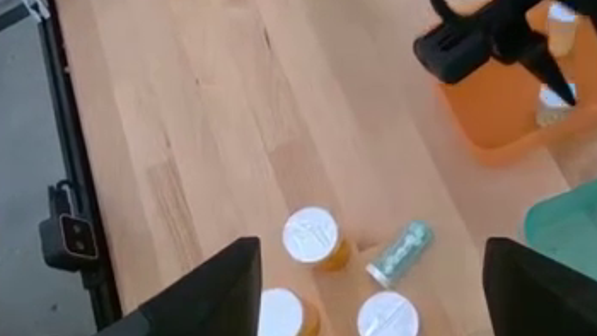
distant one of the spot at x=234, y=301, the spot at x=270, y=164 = spot at x=270, y=164
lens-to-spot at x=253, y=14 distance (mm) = 622
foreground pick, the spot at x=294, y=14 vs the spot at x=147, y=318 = spot at x=147, y=318
